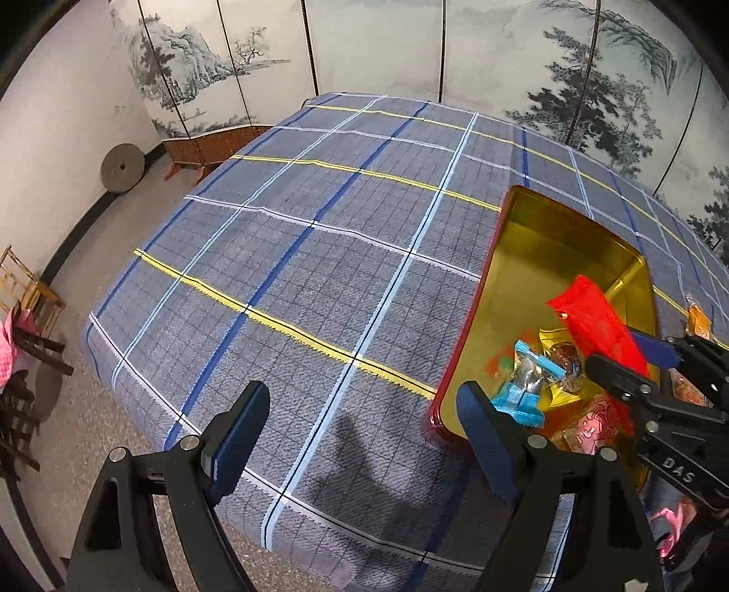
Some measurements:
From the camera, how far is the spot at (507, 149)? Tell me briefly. From where the picture was taken, the spot at (507, 149) is about 35.4 cm away.
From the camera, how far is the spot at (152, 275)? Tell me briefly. From where the picture was taken, the spot at (152, 275) is about 25.6 cm away.
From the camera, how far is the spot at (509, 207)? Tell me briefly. From where the picture was taken, the spot at (509, 207) is about 23.7 cm away.
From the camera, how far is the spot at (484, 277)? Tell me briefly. From where the picture was taken, the spot at (484, 277) is about 16.7 cm away.
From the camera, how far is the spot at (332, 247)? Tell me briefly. From where the picture was taken, the spot at (332, 247) is about 25.2 cm away.
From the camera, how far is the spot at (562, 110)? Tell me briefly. From where the picture was taken, the spot at (562, 110) is about 57.7 cm away.
